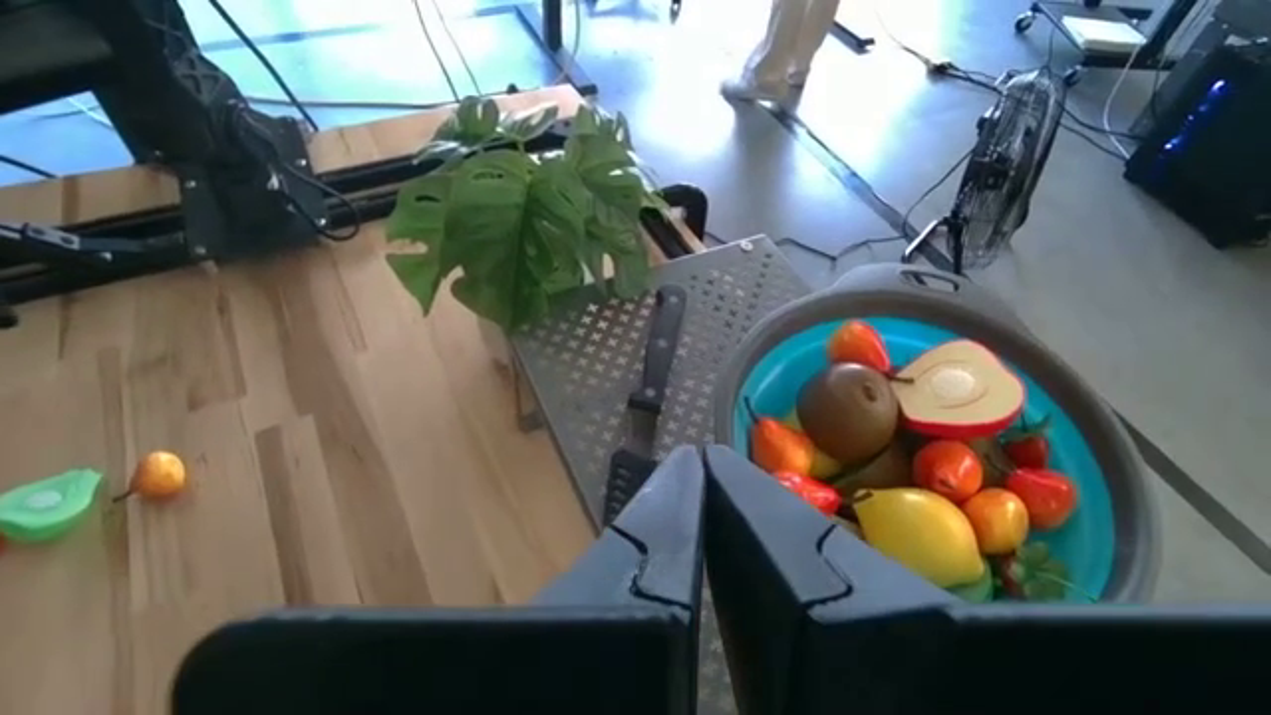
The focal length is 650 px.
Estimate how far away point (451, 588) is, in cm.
44.4
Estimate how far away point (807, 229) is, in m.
2.07
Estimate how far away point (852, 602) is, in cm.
5.8
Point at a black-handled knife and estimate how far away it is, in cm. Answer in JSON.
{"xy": [632, 463], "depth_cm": 36.0}
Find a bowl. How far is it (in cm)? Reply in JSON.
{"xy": [928, 308], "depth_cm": 35.5}
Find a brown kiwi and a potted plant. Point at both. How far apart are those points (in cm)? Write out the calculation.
Brown kiwi: pixel (848, 410), depth ≈ 31.4 cm
Potted plant: pixel (513, 217), depth ≈ 39.2 cm
Difference across the image ≈ 21.1 cm
Depth difference = 39.2 − 31.4 = 7.8 cm
Straight-line distance = √(difference across the image² + depth difference²) = √(21.1² + 7.8²) = 22.5 cm
